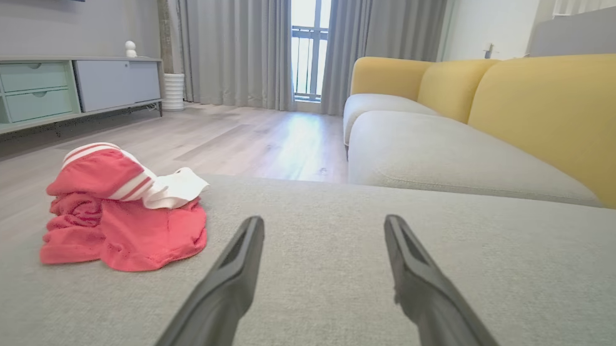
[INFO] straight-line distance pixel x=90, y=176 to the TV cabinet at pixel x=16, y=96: 189.3cm
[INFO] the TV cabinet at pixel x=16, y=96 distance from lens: 162.7cm
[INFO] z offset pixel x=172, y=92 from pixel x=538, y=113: 214.3cm
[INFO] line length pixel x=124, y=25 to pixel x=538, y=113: 323.3cm
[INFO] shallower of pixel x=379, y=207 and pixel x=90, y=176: pixel x=90, y=176
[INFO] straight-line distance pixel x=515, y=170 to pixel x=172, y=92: 317.6cm
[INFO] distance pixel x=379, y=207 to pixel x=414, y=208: 4.7cm
